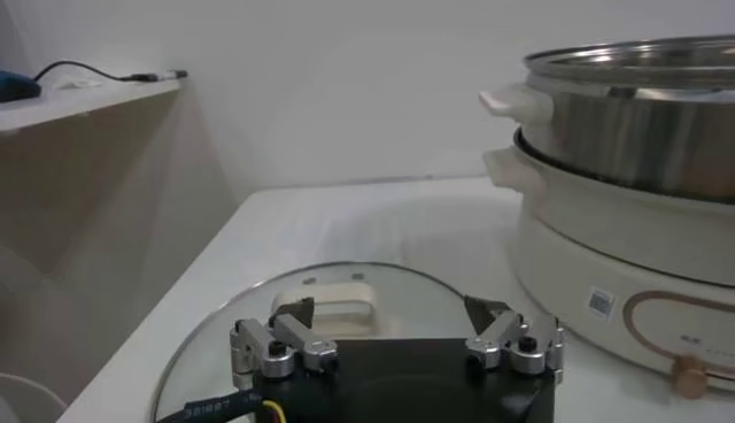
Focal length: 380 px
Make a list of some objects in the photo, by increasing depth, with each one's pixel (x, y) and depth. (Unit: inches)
stainless steel steamer pot: [657, 115], 8.5 in
white electric cooker: [604, 259], 10.8 in
glass pot lid: [389, 301], 14.9 in

